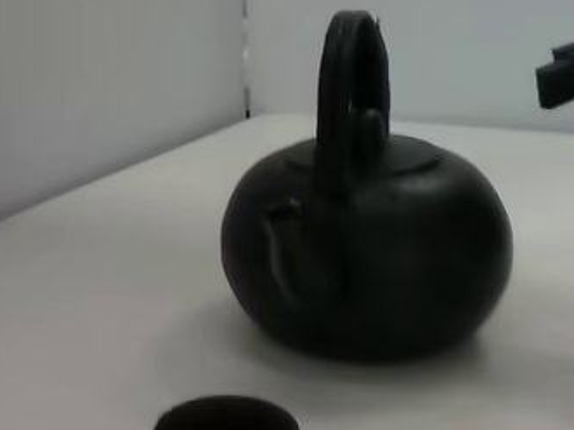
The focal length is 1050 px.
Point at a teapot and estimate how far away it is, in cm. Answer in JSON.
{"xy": [370, 243], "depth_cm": 44.8}
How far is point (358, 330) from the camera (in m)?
0.45
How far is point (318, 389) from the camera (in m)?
0.45
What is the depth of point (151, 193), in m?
0.78
